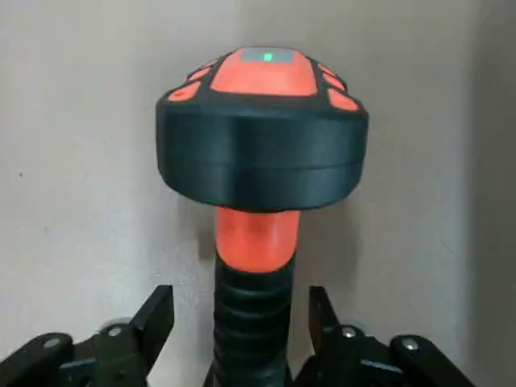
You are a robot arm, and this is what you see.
Q: tool tip to the orange-and-black barcode scanner at pixel (263, 137), in tool frame
Answer in cm.
A: 1.0cm right; 7.6cm up; 6.1cm back
